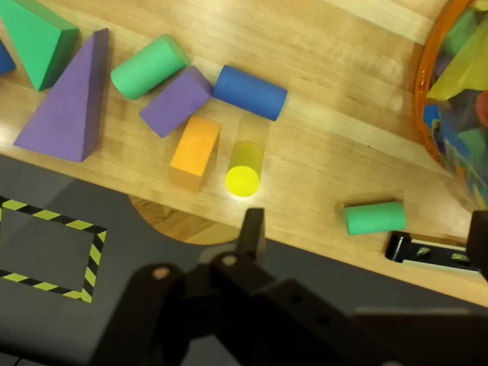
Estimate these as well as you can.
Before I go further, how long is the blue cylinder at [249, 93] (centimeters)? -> Around 7.3 cm long.
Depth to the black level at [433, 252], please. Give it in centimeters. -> About 52.1 cm from the camera.
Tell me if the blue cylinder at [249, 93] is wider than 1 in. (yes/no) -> yes
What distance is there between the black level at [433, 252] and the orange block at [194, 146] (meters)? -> Roughly 0.350 m.
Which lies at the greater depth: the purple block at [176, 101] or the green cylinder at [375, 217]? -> The green cylinder lies farther out.
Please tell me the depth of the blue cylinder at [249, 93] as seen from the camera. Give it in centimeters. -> The depth is 39.2 cm.
